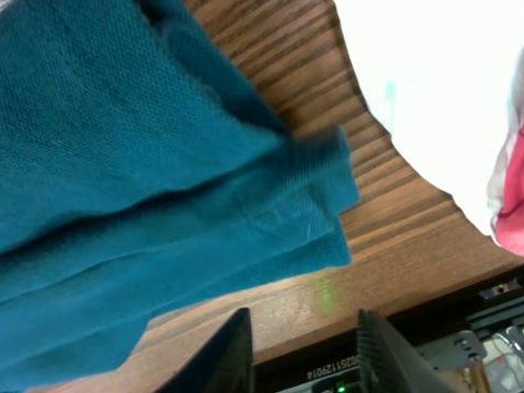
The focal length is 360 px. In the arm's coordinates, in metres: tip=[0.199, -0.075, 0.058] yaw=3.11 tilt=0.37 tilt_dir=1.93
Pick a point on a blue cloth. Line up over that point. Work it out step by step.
Blue cloth: pixel (153, 203)
Spot straight below the gripper: (294, 199)
Offset right in the picture ≈ -0.051 m
Offset up in the picture ≈ -0.001 m
Picture right, in the arm's axes = (cos(yaw), sin(yaw)) = (cos(3.11), sin(3.11)) = (-1.000, 0.032)
Picture up, in the arm's axes = (-sin(yaw), cos(yaw)) = (-0.032, -1.000)
Move = offset right × picture right + offset up × picture up = -0.051 × (-1.000, 0.032) + (-0.001) × (-0.032, -1.000) = (0.051, -0.001) m
Goal = tip + move = (0.199, -0.075) + (0.051, -0.001) = (0.250, -0.076) m
Distance to move = √(0.051² + (-0.001)²) = 0.051 m
Lined up already (within 0.02 m)? 0.051 ≥ 0.02, so no
